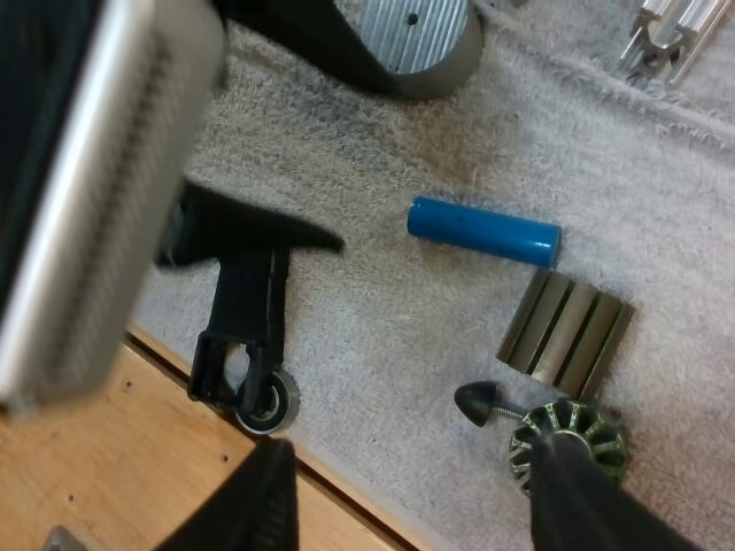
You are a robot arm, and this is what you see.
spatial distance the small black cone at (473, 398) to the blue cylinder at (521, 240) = 6.9 cm.
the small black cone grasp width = 1.6 cm.
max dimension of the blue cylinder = 6.6 cm.
